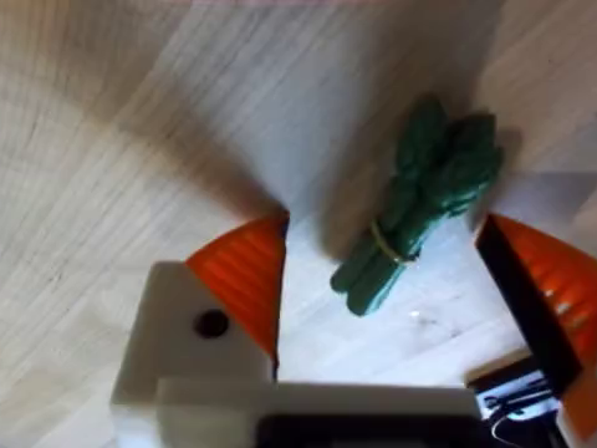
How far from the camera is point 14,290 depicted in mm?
194

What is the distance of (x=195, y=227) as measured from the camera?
0.583 ft

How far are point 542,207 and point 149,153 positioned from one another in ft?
0.499

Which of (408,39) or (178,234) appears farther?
(178,234)

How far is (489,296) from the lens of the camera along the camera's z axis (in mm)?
225

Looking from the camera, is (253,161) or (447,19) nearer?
(447,19)

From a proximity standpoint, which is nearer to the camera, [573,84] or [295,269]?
[573,84]

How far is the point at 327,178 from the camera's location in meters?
0.165

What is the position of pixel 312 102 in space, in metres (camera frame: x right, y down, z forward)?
(0.004, -0.038, 0.144)

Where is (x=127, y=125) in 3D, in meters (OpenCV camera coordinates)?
(-0.055, -0.032, 0.143)

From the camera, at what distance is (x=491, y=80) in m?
0.146

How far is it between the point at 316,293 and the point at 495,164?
10.3cm

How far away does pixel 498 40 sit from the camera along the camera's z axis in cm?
13.6

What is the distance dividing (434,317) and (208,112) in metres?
0.157

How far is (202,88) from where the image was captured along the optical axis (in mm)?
137

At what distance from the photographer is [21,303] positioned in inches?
7.86

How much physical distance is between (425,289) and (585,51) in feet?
0.373

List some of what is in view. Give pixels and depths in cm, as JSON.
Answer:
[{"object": "vegetable", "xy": [417, 203], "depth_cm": 15.1}]
